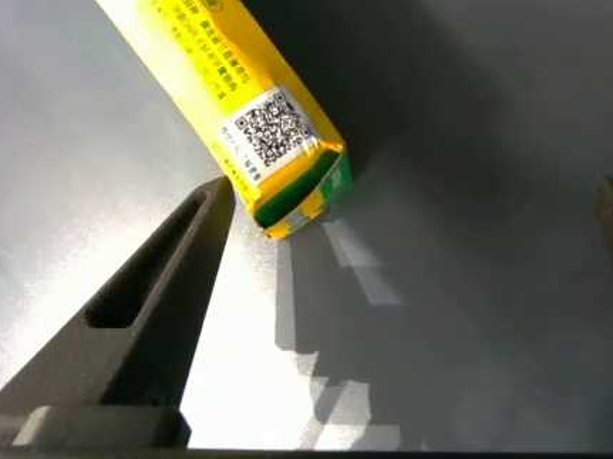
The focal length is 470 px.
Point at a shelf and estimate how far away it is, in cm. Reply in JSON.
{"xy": [491, 124], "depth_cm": 17.2}
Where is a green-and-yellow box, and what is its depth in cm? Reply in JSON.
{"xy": [228, 88], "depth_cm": 12.8}
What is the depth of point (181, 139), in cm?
17.1
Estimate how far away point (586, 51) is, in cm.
18.0
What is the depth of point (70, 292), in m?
0.159
